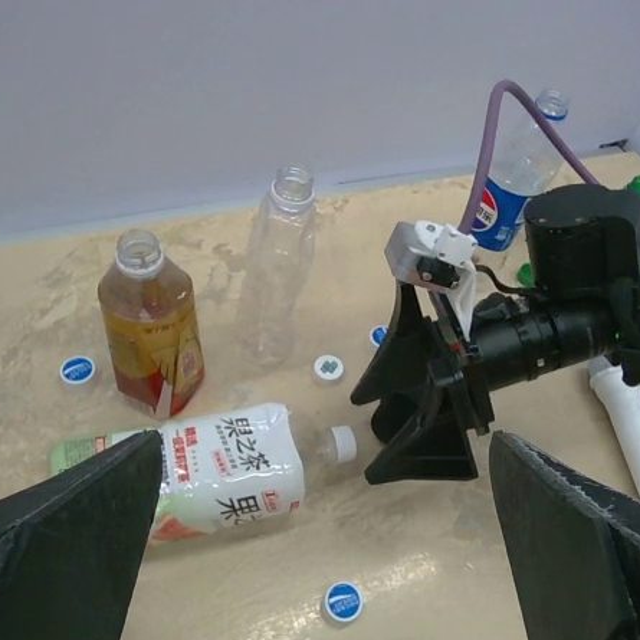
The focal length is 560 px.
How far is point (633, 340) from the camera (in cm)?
34.5
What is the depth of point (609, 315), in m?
0.362
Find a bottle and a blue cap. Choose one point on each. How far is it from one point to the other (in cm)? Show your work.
Bottle: pixel (145, 291), depth ≈ 38.2 cm
Blue cap: pixel (343, 603), depth ≈ 41.8 cm
Gap in the image plane ≈ 26.6 cm
Depth gap = 41.8 - 38.2 = 3.6 cm
Straight-line distance = √(gap in the image plane² + depth gap²) = √(26.6² + 3.6²) = 26.8 cm
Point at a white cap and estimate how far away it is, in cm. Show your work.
Pixel: (347, 445)
Opposite edges: (342, 426), (348, 462)
Span in the image = √((348 - 342)² + (462 - 426)²) = 36 px
Real span ≈ 2.9 cm
Depth = focal length × real span / span in the image = 560 × 2.9 / 36 = 45.1 cm
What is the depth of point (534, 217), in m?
0.346
